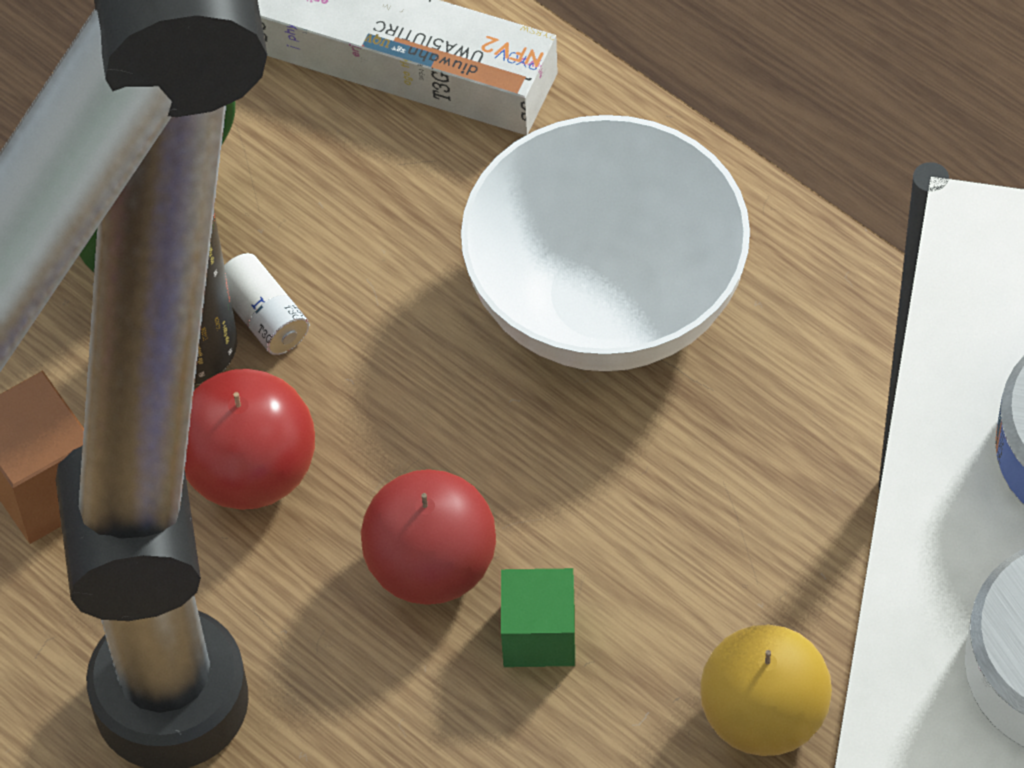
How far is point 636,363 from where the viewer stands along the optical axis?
1754 mm

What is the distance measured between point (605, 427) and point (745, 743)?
207 mm

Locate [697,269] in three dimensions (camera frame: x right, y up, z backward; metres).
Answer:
(0.096, 0.059, -1.817)

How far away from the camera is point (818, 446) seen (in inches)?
69.83

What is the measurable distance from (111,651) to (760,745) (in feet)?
1.010

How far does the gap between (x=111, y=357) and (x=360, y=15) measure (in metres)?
0.510

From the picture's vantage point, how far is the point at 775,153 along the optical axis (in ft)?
9.773

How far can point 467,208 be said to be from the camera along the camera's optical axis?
178.5cm

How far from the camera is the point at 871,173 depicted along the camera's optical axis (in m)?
2.965

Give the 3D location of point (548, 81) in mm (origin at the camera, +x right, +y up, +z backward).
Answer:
(20, 163, -1888)

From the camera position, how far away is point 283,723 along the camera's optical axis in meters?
1.701

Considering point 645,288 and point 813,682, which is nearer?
point 813,682

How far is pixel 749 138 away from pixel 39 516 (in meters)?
1.348

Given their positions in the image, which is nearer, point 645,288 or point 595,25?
point 645,288

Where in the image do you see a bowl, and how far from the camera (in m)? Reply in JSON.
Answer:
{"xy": [605, 241], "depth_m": 1.838}

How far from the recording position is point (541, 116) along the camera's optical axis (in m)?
1.888

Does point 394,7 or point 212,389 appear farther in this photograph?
point 394,7

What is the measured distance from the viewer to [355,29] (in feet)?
6.163
